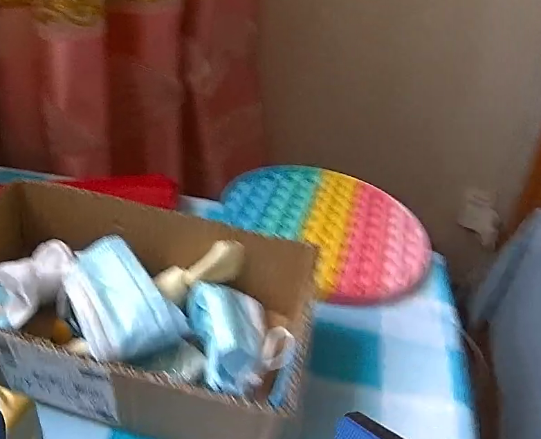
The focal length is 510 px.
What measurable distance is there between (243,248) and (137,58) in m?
0.358

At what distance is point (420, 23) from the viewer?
3.304 ft

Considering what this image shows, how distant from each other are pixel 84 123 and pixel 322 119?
0.700m

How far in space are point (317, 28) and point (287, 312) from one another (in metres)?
0.829

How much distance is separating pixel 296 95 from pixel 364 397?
34.85 inches

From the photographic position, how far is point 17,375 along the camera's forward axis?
263mm

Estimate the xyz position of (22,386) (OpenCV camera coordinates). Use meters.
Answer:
(-0.147, 0.098, 0.270)

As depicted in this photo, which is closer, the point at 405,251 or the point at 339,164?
the point at 405,251

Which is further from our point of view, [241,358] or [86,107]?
[86,107]

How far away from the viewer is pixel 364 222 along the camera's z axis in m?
0.494

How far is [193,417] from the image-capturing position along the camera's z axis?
25.0 centimetres

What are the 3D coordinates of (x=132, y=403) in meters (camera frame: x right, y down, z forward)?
(-0.072, 0.098, 0.254)

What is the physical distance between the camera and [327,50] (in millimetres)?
1066

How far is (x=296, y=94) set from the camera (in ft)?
3.697

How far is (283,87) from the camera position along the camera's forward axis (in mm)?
1119

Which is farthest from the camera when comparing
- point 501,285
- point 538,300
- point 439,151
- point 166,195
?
point 439,151

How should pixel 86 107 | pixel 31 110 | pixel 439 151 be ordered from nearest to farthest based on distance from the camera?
pixel 86 107 → pixel 31 110 → pixel 439 151

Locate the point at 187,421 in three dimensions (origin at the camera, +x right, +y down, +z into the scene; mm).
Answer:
(-42, 106, 254)

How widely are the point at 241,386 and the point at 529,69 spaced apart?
3.387ft

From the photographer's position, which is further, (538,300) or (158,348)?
(538,300)

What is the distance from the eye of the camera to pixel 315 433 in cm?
30.3

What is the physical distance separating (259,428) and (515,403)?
0.764m

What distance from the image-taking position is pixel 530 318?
87.3 centimetres
